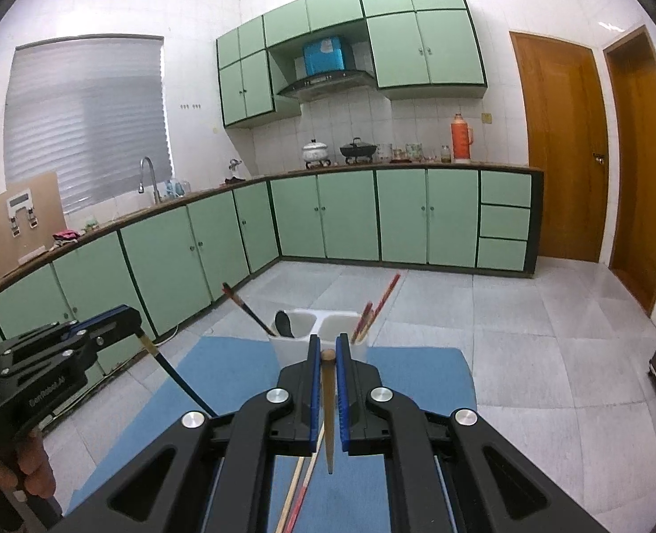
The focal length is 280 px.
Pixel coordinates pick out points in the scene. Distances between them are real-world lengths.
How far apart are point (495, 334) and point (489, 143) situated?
5.144 ft

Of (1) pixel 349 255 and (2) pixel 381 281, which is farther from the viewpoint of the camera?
(1) pixel 349 255

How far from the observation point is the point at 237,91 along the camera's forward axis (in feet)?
6.878

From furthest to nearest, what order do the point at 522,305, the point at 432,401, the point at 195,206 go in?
the point at 195,206, the point at 522,305, the point at 432,401

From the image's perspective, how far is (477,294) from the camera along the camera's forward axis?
1547 mm

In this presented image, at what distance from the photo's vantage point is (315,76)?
1746mm

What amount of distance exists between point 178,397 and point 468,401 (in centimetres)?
51.3

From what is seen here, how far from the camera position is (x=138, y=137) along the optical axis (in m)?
1.560

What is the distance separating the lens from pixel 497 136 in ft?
5.715

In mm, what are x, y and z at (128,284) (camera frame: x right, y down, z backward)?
(-1090, 92, -1208)

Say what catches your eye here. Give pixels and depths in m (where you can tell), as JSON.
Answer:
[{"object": "wooden chopstick", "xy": [328, 419]}, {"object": "white two-compartment holder", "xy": [314, 325], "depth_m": 0.401}, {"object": "tiled floor", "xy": [528, 325], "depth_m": 1.173}, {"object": "black spoon", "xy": [284, 325], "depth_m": 0.437}]

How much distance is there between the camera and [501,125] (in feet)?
5.532

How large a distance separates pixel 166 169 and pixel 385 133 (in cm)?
187.7

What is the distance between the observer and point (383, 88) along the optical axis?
1630 millimetres

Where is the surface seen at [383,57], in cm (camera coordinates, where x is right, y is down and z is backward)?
(39.4, -149.1, -150.7)

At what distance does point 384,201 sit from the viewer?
6.201 feet

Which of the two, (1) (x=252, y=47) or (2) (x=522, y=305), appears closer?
(2) (x=522, y=305)

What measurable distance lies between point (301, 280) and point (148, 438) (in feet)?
5.746
